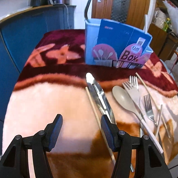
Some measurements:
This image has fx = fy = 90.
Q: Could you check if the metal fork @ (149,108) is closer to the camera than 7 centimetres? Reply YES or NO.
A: NO
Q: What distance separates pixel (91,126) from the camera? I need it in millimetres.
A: The depth is 122 millimetres.
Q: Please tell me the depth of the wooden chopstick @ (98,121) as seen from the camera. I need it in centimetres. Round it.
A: Estimated at 13 centimetres.
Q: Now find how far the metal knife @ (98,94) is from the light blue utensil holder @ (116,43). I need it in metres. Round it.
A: I'd say 0.11 metres.
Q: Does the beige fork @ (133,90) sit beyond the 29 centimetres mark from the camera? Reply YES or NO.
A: NO
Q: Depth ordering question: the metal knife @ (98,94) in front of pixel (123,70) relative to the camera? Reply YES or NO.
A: YES
